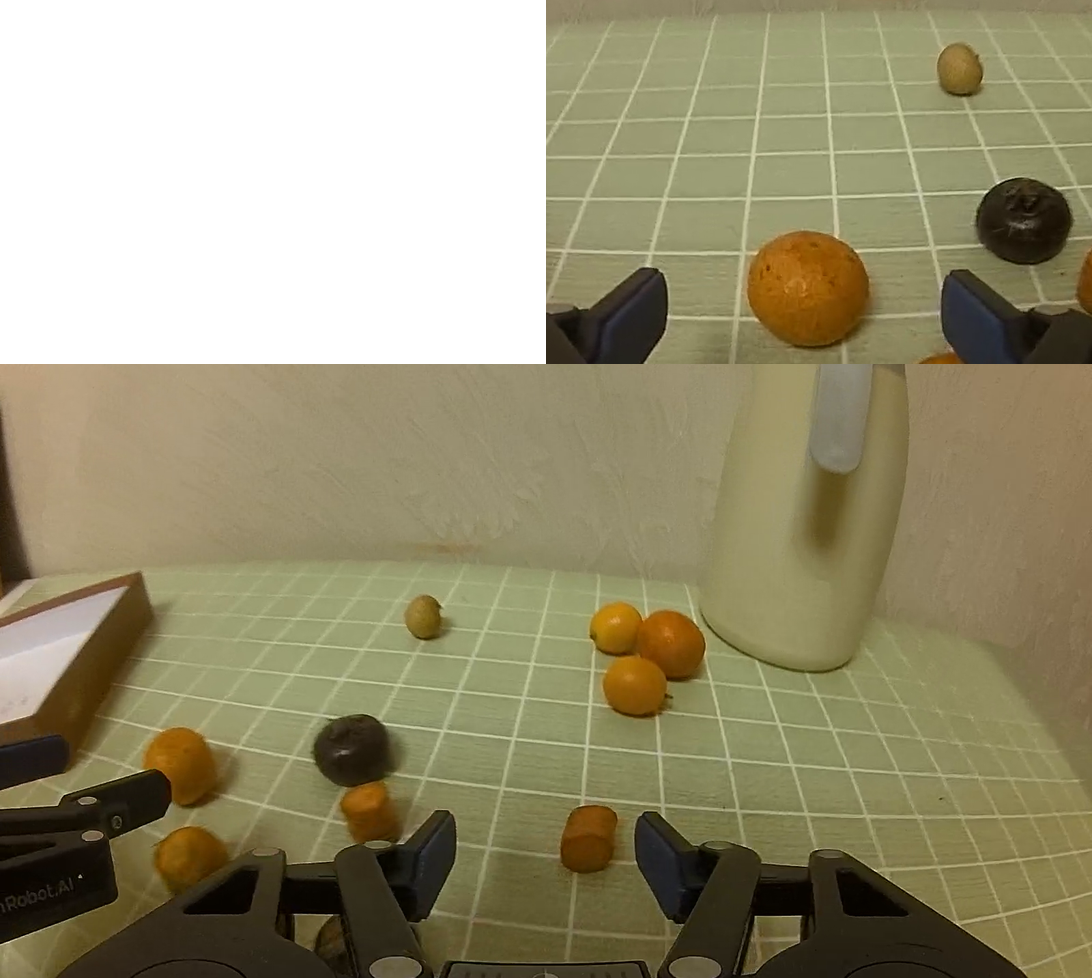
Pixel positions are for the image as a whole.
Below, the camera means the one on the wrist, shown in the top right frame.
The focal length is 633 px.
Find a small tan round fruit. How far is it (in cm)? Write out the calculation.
Location: (961, 68)
Edges: (960, 42), (960, 96)
Span in pixels = 96 - 42 = 54 px
Real span ~ 3.0 cm
Distance from the camera = focal length * real span / span in pixels = 633 * 3.0 / 54 = 35.2 cm
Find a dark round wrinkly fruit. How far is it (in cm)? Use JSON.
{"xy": [1024, 219], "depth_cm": 22.7}
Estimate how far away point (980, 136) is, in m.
0.310
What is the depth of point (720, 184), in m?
0.281
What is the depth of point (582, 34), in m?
0.419
